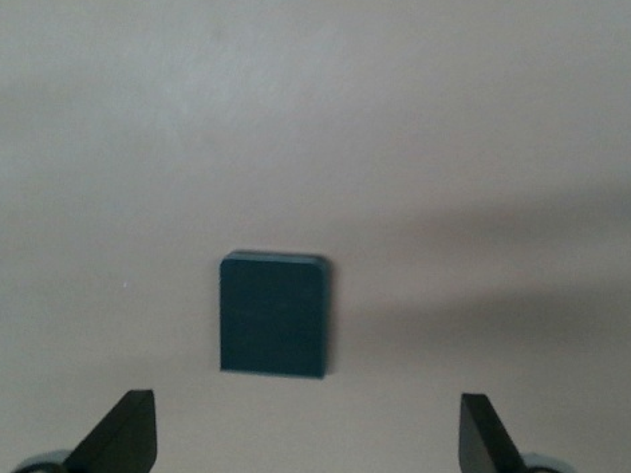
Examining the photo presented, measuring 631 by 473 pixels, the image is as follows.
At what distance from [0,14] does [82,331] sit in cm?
22.5

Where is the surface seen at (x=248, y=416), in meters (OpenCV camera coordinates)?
(-0.048, 0.129, 0.381)

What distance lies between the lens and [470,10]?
0.307 metres

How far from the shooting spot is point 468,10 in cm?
30.7

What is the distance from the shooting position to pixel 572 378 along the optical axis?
13.37 inches

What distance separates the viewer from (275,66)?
331 mm

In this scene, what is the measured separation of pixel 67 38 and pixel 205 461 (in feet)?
1.026

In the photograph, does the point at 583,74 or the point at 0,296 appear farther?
the point at 0,296

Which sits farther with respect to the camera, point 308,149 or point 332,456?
point 332,456

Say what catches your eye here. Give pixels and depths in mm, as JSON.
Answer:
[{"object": "phone", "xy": [273, 311], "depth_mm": 347}]

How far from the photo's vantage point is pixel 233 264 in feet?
1.135

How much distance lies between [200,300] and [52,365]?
0.127m

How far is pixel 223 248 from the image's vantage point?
0.360 meters

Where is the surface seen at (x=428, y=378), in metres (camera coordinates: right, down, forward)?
(0.077, 0.097, 0.355)

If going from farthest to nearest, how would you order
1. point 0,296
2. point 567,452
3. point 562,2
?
point 0,296 > point 567,452 > point 562,2

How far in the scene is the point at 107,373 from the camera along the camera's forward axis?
39.0 cm

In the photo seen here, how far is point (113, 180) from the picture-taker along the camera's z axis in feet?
1.186

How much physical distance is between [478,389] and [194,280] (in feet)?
0.686
